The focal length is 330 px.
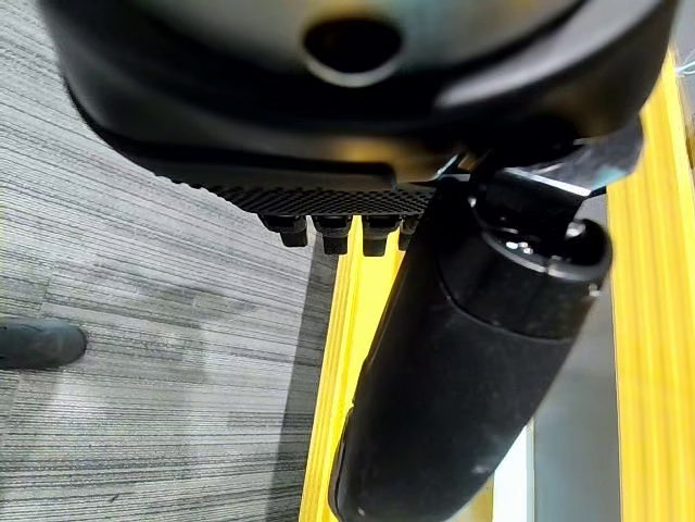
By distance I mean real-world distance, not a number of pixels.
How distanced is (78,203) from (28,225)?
0.067 metres

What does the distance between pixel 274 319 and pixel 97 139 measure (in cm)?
41.7

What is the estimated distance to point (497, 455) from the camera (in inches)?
3.03

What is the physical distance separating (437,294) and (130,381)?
609mm

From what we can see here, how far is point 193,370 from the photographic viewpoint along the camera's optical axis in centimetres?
57.0

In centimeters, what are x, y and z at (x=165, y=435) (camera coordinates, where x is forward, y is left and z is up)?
(53.3, 32.1, -26.1)

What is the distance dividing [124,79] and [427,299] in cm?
5.9

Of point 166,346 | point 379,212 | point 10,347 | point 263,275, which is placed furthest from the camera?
point 263,275

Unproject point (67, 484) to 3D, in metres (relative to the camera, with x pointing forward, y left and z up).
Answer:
(0.452, 0.414, -0.294)

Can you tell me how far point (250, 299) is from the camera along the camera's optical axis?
64.8 centimetres

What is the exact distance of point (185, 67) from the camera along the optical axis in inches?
1.74

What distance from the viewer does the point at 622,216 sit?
0.283m

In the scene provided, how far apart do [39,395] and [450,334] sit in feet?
2.031

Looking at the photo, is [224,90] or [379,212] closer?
[224,90]

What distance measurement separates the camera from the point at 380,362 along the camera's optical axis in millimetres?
77

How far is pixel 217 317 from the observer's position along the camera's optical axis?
605 mm

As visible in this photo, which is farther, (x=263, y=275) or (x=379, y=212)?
(x=263, y=275)

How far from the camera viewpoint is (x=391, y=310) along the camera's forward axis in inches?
2.96

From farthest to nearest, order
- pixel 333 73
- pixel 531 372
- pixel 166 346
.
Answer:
1. pixel 166 346
2. pixel 531 372
3. pixel 333 73

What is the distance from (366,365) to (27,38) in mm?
744

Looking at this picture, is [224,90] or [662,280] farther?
[662,280]

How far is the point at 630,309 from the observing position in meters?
0.262

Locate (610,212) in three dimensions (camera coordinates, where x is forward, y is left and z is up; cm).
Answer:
(29.1, -21.7, 5.4)
